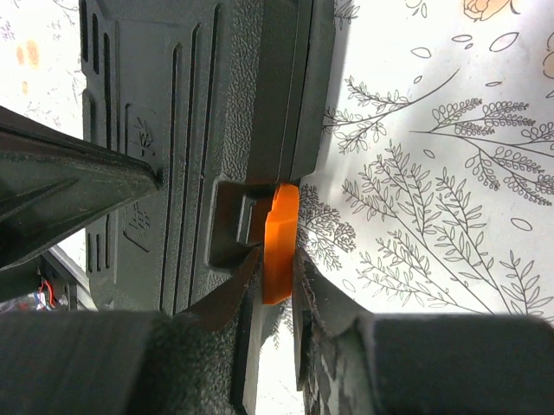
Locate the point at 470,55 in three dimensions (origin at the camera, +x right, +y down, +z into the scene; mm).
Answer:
(78, -64, 138)

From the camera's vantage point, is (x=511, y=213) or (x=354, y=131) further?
(x=354, y=131)

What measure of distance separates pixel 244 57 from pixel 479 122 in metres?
0.100

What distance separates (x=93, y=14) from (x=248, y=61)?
0.353 feet

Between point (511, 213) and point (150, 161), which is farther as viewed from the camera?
point (150, 161)

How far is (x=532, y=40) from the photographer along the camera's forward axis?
125 millimetres

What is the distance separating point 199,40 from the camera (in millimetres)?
131

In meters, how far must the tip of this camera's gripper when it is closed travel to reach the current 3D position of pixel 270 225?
0.021

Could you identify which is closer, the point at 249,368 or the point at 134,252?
the point at 249,368

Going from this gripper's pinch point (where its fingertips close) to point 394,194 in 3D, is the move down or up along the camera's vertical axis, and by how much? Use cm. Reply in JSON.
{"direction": "up", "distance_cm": 2.7}

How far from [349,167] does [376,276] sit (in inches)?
2.36

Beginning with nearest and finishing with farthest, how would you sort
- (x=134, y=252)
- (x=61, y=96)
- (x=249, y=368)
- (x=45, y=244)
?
(x=249, y=368), (x=45, y=244), (x=134, y=252), (x=61, y=96)

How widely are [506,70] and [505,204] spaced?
5.3 cm

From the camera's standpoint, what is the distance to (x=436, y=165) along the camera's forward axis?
0.503 feet

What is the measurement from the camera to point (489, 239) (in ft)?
0.478

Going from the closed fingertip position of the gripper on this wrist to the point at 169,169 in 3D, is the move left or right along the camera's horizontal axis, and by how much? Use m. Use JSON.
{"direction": "left", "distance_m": 0.052}

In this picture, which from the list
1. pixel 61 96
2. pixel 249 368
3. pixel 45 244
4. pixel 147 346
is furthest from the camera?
pixel 61 96

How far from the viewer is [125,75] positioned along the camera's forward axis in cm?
16.9

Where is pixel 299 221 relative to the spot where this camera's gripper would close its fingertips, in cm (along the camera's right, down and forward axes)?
(1.3, -1.2, 5.6)

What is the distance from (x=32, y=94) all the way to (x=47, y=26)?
9.4 centimetres

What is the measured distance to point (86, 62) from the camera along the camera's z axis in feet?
0.611

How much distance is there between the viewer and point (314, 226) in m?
0.199

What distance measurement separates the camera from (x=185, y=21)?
13.4cm

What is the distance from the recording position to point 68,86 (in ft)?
1.149

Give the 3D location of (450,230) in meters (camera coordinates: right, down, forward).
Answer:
(0.078, 0.009, 0.155)

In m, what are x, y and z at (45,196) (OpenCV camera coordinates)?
(-0.103, -0.006, 0.147)

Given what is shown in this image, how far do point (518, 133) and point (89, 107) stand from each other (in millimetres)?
217
